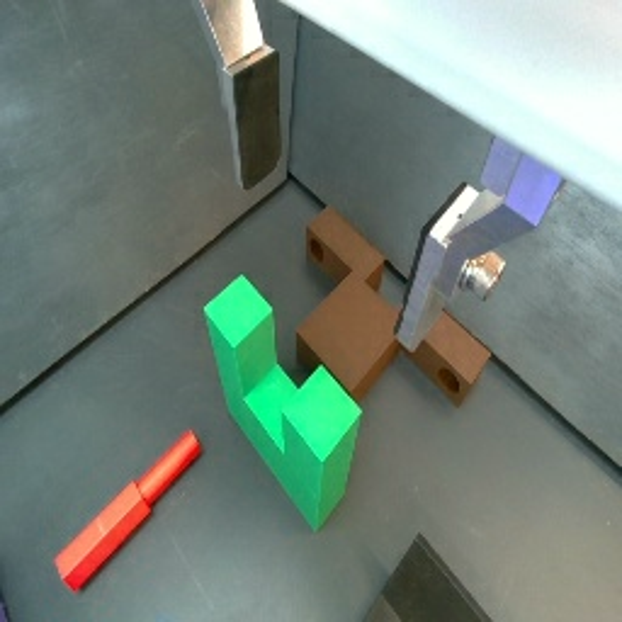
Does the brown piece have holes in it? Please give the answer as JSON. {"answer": "yes"}
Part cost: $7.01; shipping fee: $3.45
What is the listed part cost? The listed part cost is $7.01.
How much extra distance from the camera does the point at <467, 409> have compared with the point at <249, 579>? ~5.8 cm
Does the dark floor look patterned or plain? The dark floor looks plain, with a few faint scuffs.
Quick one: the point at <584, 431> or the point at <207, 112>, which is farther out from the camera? the point at <207, 112>
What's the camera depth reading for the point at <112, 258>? ~33.8 cm
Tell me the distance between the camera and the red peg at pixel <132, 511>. ~25.4 cm
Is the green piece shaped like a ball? No, the green piece is not shaped like a ball.
